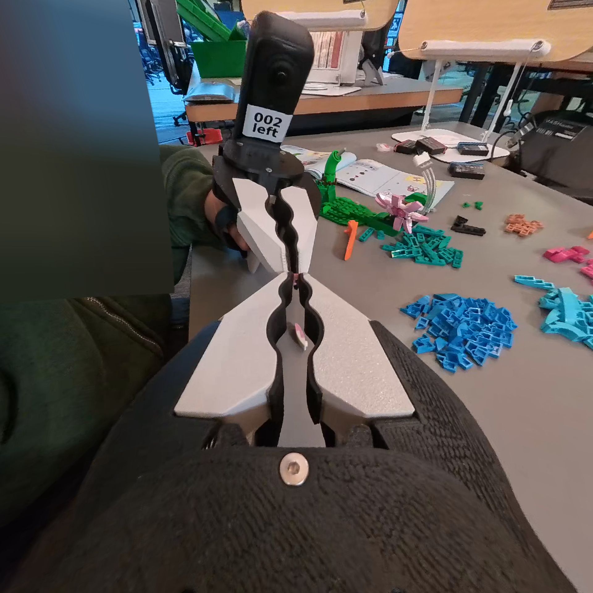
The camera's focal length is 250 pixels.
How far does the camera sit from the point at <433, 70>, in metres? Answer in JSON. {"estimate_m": 2.783}
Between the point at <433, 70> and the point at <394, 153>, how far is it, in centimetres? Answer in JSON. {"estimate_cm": 340.7}
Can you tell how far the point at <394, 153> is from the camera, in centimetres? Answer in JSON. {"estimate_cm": 54.9}
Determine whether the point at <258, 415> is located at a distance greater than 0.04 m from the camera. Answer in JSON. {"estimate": true}
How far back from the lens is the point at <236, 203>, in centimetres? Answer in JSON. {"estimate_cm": 17.7}
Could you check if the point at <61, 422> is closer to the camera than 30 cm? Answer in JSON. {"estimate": true}
